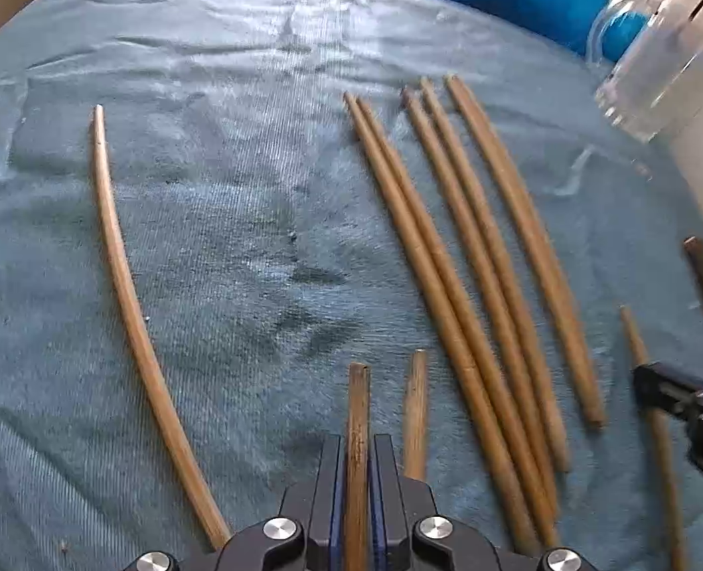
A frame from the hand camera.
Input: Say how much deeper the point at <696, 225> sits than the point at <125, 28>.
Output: Around 60mm.
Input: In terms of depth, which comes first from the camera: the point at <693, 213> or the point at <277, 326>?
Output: The point at <277, 326>.
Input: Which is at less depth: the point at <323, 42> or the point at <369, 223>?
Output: The point at <369, 223>.
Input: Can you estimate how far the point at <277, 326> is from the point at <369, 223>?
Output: Around 63mm.
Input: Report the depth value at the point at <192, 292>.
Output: Around 145mm.
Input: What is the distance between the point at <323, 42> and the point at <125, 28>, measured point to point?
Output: Around 149mm.
